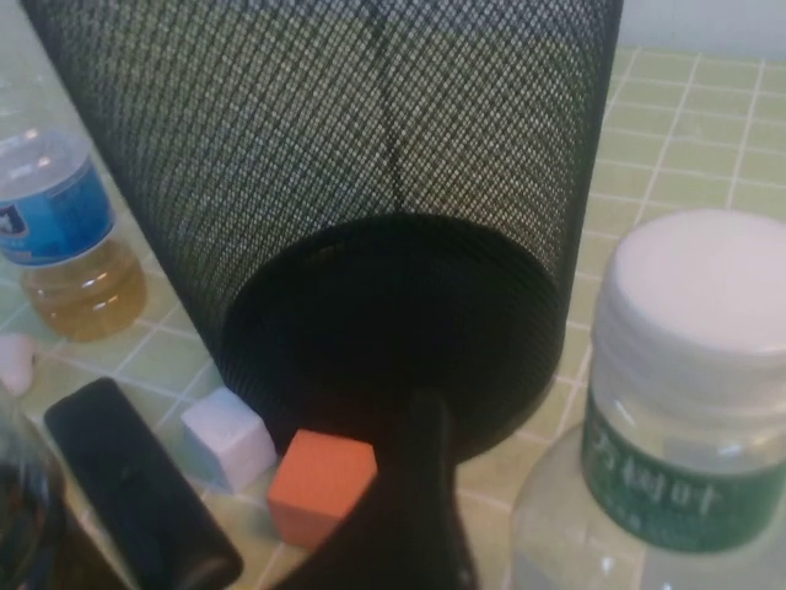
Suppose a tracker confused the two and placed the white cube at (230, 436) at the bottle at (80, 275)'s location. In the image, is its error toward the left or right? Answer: Left
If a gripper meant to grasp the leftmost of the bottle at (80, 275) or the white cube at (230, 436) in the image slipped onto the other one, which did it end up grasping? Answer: The white cube
